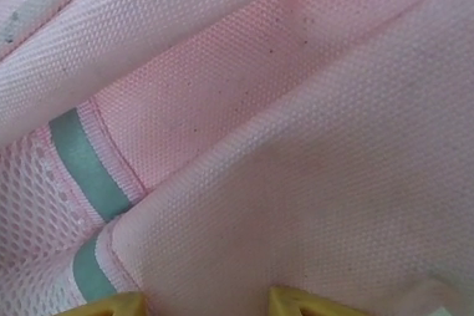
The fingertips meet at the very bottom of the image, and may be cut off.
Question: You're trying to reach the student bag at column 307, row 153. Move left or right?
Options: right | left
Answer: right

